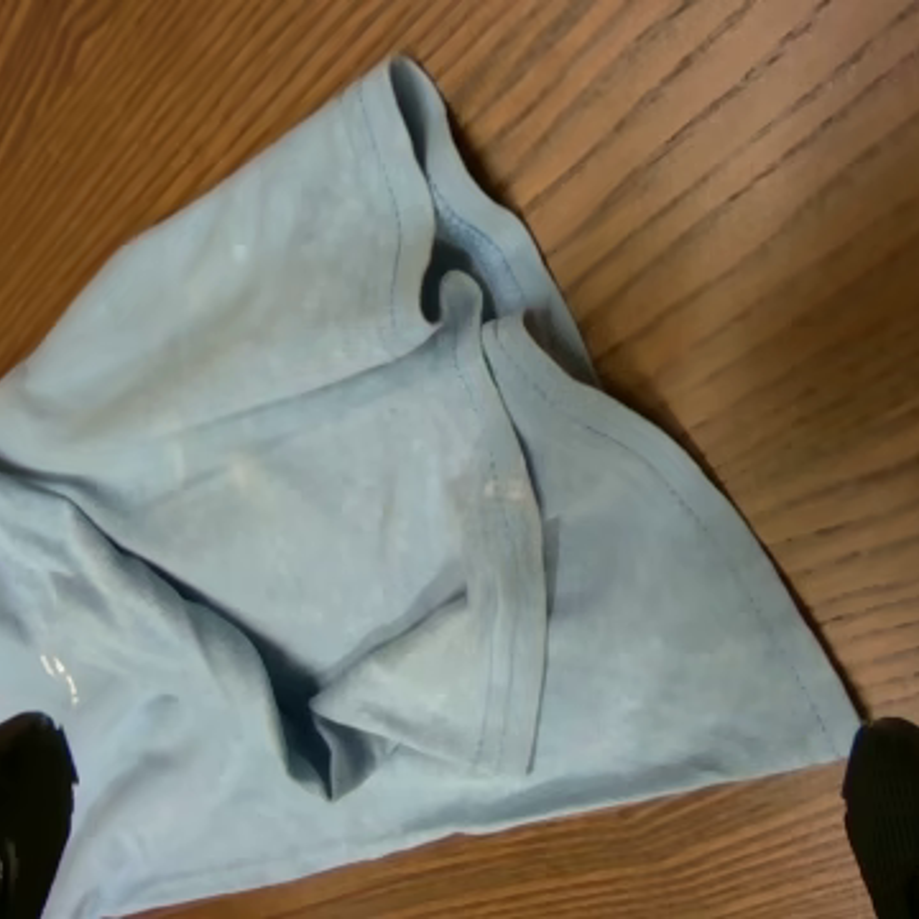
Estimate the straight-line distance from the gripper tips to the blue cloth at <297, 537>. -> 159 mm
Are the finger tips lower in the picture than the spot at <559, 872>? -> no
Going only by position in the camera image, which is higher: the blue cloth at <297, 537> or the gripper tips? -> the blue cloth at <297, 537>
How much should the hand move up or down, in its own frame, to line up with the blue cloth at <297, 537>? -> 53 mm down
